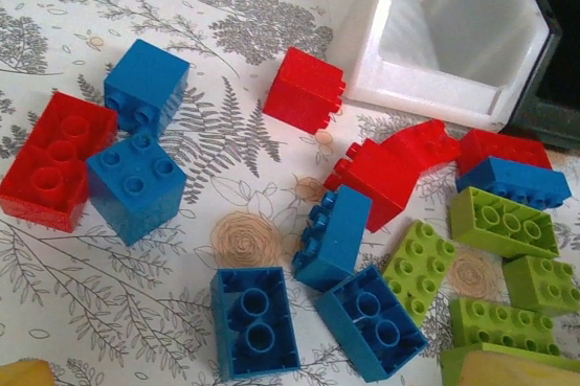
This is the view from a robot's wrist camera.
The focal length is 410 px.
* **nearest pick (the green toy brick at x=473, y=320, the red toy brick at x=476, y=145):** the green toy brick
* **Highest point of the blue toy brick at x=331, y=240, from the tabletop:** 1.2 in
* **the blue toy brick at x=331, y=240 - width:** 1.1 in
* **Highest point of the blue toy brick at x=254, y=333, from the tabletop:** 0.9 in
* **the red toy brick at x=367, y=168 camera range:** 9.0 in
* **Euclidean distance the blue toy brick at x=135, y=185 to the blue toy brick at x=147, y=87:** 2.5 in
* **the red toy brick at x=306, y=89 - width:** 1.7 in
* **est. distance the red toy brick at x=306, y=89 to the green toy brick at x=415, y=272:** 4.9 in
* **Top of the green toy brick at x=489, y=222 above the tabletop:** 0.9 in
